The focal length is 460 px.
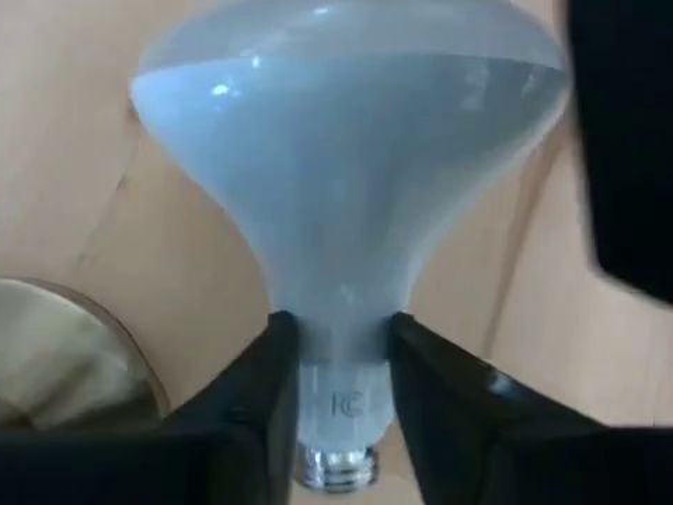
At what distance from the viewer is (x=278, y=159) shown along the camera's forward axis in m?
0.086

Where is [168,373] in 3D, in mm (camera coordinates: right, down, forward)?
(-45, 33, 119)

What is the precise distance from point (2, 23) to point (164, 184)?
2.46 inches

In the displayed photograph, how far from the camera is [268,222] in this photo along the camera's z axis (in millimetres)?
94

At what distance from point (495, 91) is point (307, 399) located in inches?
2.85

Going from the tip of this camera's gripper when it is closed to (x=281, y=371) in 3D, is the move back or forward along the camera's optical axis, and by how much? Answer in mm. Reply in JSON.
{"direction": "back", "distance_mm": 34}

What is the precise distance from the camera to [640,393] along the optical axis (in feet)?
0.518

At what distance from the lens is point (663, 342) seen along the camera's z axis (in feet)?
0.531

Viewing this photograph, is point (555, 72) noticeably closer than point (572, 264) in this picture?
Yes

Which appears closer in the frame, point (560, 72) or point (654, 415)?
point (560, 72)

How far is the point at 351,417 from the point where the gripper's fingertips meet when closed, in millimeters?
20

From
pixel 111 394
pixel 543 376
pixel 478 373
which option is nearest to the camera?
pixel 478 373

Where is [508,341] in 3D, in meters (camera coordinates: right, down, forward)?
(0.049, 0.026, 0.135)

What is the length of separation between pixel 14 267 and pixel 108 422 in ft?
0.154

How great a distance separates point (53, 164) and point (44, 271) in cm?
2.9

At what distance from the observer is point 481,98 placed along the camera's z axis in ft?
0.287

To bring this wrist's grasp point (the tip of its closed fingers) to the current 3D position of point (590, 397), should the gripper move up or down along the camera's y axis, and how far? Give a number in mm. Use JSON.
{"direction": "down", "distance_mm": 28}

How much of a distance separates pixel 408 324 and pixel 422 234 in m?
0.019

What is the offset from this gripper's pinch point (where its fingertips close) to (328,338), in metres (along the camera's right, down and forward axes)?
(-0.003, 0.000, -0.013)

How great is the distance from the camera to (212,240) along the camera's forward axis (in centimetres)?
12.5

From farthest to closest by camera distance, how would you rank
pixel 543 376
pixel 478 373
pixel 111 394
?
pixel 543 376, pixel 111 394, pixel 478 373

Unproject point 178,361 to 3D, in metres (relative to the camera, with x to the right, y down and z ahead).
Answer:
(-0.043, 0.029, 0.120)

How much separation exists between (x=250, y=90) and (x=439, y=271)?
0.250ft

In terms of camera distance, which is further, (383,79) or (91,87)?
(91,87)

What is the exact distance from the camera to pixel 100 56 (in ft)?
0.401

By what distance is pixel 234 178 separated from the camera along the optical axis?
9.1 cm

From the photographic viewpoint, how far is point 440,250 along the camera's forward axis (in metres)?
0.135
